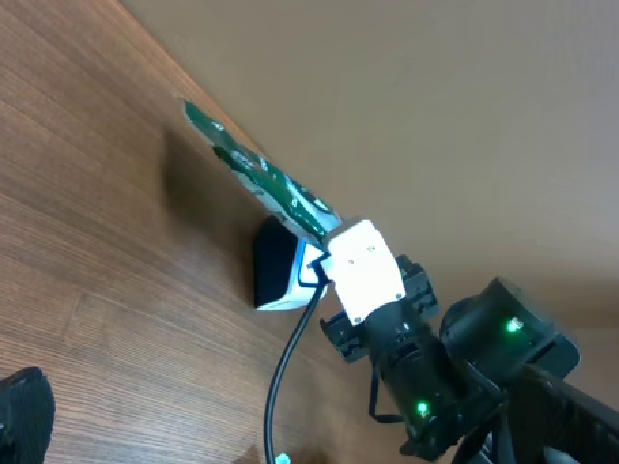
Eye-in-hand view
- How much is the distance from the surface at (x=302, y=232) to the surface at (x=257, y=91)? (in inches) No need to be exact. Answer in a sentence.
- A string stretched from the surface at (x=302, y=232) to the surface at (x=257, y=91) would measure 8in.
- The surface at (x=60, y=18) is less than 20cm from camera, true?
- no
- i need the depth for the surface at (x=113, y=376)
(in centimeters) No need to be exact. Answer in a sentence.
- From the lens, the surface at (x=113, y=376) is about 36cm away.
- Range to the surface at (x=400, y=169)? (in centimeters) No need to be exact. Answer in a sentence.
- The distance between the lens and the surface at (x=400, y=169) is 61cm.
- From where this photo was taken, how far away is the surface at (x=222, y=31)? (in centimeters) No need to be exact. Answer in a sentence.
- The distance from the camera to the surface at (x=222, y=31) is 45cm.
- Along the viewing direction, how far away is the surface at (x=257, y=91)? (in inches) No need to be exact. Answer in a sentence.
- The depth of the surface at (x=257, y=91) is 20in.
